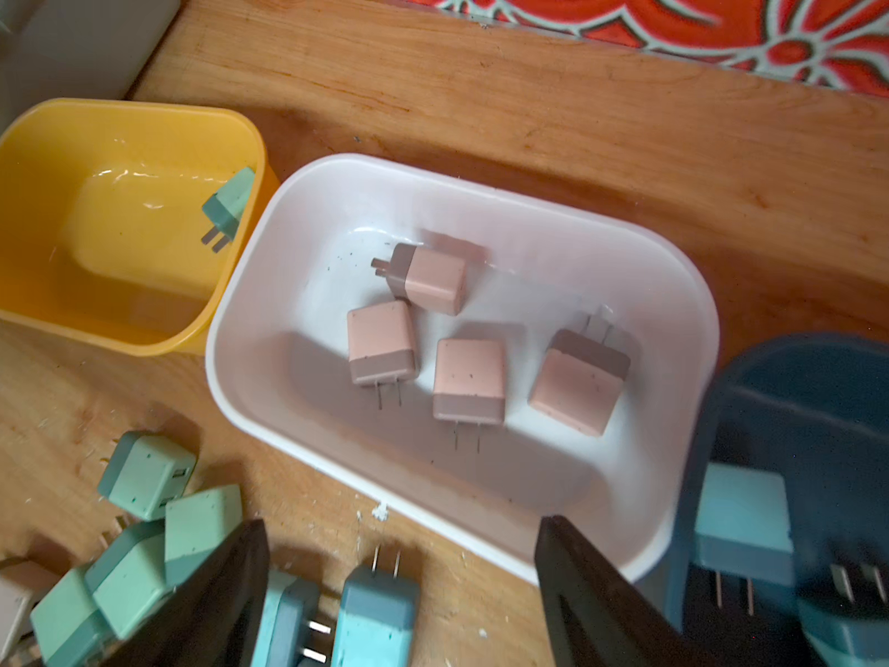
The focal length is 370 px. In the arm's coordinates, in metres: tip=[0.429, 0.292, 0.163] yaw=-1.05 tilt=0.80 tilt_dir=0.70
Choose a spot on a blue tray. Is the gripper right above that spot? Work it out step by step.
Blue tray: pixel (822, 408)
Spot straight below the gripper: (436, 500)
Gap right in the picture ~ 0.201 m
Gap up in the picture ~ 0.041 m
Picture right, in the arm's axes = (cos(yaw), sin(yaw)) = (cos(-1.05), sin(-1.05)) = (0.498, -0.867)
Picture up, in the arm's axes = (-sin(yaw), cos(yaw)) = (0.867, 0.498)
Move = gap right * picture right + gap up * picture up = 0.201 * (0.498, -0.867) + 0.041 * (0.867, 0.498) = (0.136, -0.154) m
Target = tip + move = (0.429, 0.292) + (0.136, -0.154) = (0.565, 0.138) m
Distance to move = sqrt(0.136**2 + (-0.154)**2) = 0.205 m
Lined up (within 0.02 m)? 0.205 >= 0.02, so no
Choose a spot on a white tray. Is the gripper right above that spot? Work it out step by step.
White tray: pixel (570, 260)
Spot straight below the gripper: (436, 500)
Gap right in the picture ~ 0.080 m
Gap up in the picture ~ 0.122 m
Picture right, in the arm's axes = (cos(yaw), sin(yaw)) = (cos(-1.05), sin(-1.05)) = (0.498, -0.867)
Picture up, in the arm's axes = (-sin(yaw), cos(yaw)) = (0.867, 0.498)
Move = gap right * picture right + gap up * picture up = 0.080 * (0.498, -0.867) + 0.122 * (0.867, 0.498) = (0.146, -0.009) m
Target = tip + move = (0.429, 0.292) + (0.146, -0.009) = (0.575, 0.283) m
Distance to move = sqrt(0.146**2 + (-0.009)**2) = 0.146 m
Lined up (within 0.02 m)? 0.146 >= 0.02, so no
